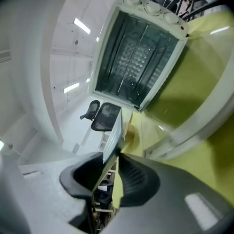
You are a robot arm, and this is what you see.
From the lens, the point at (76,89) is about 3.86m away.
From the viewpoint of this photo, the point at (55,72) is 2.00m away.
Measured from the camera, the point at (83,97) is 4.67m away.
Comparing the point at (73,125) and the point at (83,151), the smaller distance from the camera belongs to the point at (83,151).
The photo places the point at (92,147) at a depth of 2.77m.
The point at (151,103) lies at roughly 0.29m from the camera.
